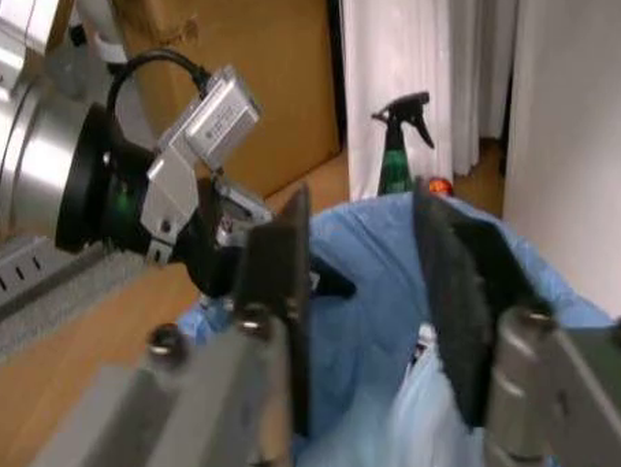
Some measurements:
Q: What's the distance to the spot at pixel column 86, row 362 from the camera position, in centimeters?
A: 74.4 centimeters.
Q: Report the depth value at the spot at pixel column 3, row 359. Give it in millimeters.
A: 779 millimeters.
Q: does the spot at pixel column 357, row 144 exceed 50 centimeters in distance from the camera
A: Yes.
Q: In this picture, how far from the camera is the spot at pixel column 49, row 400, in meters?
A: 0.705 meters.
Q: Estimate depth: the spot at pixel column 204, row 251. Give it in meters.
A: 0.274 meters.
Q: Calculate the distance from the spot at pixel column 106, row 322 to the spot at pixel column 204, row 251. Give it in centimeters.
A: 61.2 centimeters.
